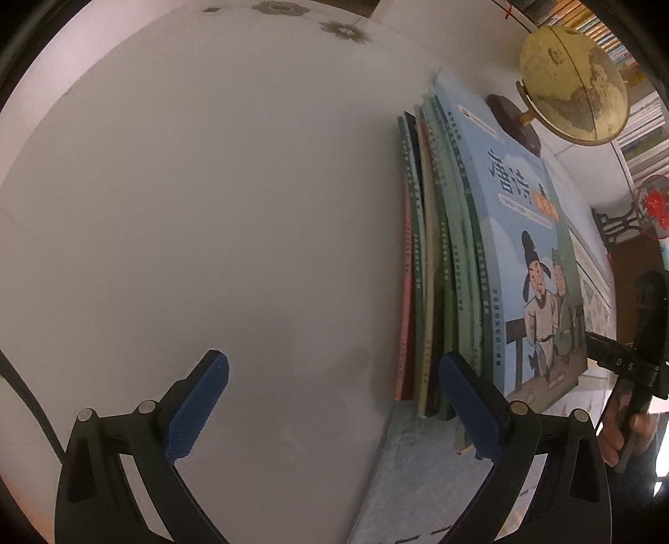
Input: I'm trying to figure out if the spot at pixel (486, 385) or the spot at pixel (460, 142) is closer to the camera. Which?
Output: It looks like the spot at pixel (486, 385) is nearer.
Input: What distance separates the spot at pixel (266, 290) from the camera? Use cm.
Output: 13.5 centimeters, roughly.
Input: whats closer to the camera the spot at pixel (454, 196) or the spot at pixel (380, 322)
Output: It looks like the spot at pixel (454, 196) is nearer.
Input: The spot at pixel (225, 458) — depth? Use cm.
Output: Estimated at 10.6 centimeters.
Input: depth of the spot at pixel (516, 253)
Use cm.
Output: Estimated at 11.4 centimeters.
Input: how far away is the spot at pixel (225, 458) from the spot at pixel (380, 322)
Use cm.
Output: Around 12.2 centimeters, point to point.
Input: Based on this photo, what's the distance between the spot at pixel (266, 290) and the spot at pixel (516, 253)? Use cm.
Output: approx 13.9 centimeters
